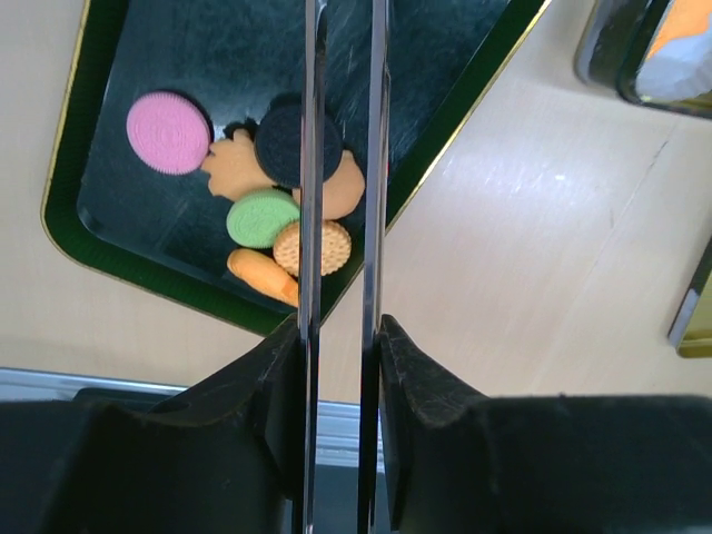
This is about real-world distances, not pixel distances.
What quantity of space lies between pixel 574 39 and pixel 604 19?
19 mm

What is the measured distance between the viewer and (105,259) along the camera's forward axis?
0.275m

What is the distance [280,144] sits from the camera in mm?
227

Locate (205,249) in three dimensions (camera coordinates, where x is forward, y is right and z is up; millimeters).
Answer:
(290, -103, 16)

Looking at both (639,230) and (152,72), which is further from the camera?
(639,230)

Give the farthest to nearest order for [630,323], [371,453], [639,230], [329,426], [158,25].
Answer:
[329,426] > [630,323] > [639,230] > [158,25] > [371,453]

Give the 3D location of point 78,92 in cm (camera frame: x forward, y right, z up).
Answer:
(21.7, -14.1, 9.1)

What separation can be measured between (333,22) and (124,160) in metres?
0.144

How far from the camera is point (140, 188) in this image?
0.264 m

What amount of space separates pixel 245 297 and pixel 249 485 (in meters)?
0.253

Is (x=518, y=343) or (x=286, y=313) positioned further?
(x=518, y=343)

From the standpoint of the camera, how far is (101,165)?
0.255 metres

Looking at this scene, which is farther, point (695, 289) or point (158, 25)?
point (695, 289)

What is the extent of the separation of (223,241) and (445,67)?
172 mm

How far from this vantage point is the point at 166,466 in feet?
0.155

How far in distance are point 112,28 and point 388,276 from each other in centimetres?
21.2

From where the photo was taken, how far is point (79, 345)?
13.25 inches

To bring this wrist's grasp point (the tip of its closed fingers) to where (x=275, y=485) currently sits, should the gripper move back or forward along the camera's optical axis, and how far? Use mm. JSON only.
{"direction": "back", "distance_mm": 62}

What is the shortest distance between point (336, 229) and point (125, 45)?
146mm

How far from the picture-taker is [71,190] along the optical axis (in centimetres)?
25.6

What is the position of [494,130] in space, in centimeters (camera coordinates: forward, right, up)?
(25.6, 8.0, 8.4)

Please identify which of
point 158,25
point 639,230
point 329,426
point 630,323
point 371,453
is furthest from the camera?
point 329,426

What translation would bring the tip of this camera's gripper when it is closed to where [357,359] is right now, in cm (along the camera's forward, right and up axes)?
(20.7, 0.5, -5.5)

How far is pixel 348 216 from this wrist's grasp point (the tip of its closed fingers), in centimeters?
13.9

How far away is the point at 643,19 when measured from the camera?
18.5cm

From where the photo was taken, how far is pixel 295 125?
227 mm

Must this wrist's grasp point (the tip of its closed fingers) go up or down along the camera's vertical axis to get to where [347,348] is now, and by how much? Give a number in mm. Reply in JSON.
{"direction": "down", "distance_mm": 44}
